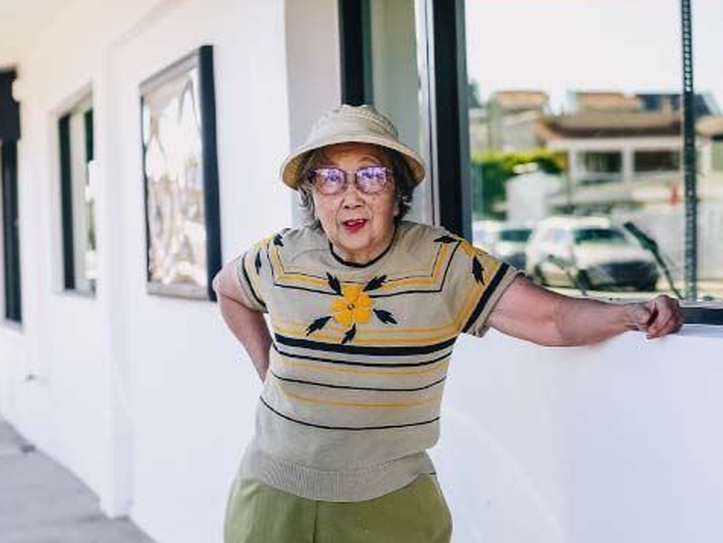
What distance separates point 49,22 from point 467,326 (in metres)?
7.25

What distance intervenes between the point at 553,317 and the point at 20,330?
9.70 meters

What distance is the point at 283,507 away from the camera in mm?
2714

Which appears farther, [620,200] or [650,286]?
[620,200]

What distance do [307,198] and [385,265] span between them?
307 mm

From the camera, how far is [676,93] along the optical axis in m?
9.62

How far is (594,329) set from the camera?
8.81ft

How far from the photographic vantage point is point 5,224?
12918 millimetres

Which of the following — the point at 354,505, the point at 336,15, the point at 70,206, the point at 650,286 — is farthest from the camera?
the point at 70,206

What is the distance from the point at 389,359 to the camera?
106 inches

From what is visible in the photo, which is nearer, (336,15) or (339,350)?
(339,350)

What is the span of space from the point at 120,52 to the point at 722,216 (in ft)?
13.8

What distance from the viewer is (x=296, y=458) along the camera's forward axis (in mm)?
2724

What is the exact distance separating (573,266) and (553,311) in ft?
17.2

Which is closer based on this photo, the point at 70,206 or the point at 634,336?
the point at 634,336

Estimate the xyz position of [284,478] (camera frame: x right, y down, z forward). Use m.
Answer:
(-0.15, 0.42, 2.73)

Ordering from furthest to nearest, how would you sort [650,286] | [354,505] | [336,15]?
[650,286] > [336,15] > [354,505]

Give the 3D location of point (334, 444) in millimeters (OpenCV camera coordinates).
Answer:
(-52, 345, 2703)

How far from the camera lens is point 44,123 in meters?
10.2

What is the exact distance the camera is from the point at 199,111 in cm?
560

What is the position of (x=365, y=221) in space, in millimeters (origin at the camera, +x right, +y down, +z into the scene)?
(8, -101, 2723)

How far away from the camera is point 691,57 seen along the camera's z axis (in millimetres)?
8277

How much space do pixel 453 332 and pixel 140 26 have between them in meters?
4.58
